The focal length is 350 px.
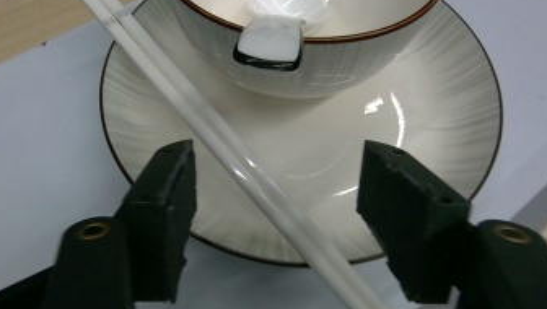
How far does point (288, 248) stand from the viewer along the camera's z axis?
0.440ft

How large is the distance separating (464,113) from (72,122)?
0.198 meters

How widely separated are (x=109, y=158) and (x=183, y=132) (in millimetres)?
40

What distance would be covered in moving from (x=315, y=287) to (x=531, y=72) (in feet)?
0.593

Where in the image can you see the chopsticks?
(228,148)

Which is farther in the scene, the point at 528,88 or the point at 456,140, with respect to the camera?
the point at 528,88

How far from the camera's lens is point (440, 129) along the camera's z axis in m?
0.174

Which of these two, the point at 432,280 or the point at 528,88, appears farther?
the point at 528,88

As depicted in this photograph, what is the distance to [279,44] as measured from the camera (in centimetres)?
9.4

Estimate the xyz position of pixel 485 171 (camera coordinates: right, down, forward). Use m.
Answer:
(0.083, 0.007, 0.144)

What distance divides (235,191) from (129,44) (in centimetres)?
8.5

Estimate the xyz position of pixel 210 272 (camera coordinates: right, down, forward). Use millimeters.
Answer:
(-28, 51, 154)

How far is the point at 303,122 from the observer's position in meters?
0.180

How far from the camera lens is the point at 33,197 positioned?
16.3cm

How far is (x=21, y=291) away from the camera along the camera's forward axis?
5.8 centimetres

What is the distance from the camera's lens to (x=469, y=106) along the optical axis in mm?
171

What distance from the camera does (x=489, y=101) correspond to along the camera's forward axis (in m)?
0.165

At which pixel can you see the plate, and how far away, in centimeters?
(424, 121), 18.0 centimeters

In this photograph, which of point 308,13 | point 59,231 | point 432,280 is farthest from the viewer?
point 308,13
